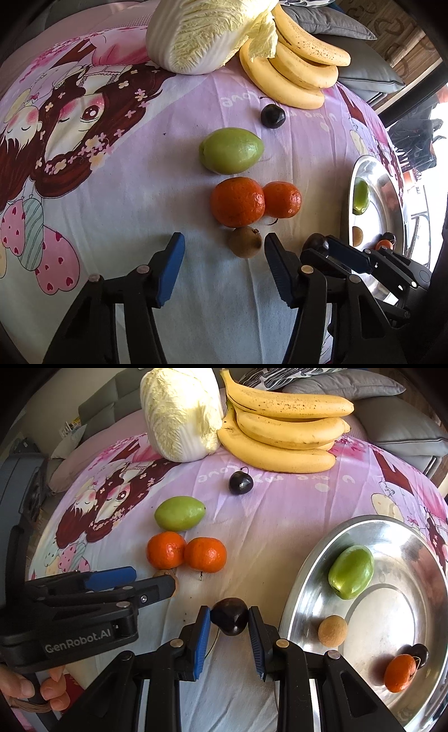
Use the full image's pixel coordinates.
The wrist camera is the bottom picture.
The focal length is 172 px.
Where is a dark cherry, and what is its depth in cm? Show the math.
Pixel: (230, 616)
Endpoints: (217, 602), (245, 627)
Span in pixels = sqrt((245 - 217)**2 + (627 - 602)**2) = 38 px
Physical span ~ 2.7 cm
Distance from the camera = focal length * physical span / span in pixels = 172 * 2.7 / 38 = 12.2 cm
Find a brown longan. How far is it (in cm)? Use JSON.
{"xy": [332, 630], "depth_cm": 10.5}
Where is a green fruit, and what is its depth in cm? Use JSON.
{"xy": [351, 575], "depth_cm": 10.6}
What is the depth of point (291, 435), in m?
0.15
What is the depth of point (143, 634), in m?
0.15
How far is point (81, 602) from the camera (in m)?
0.06
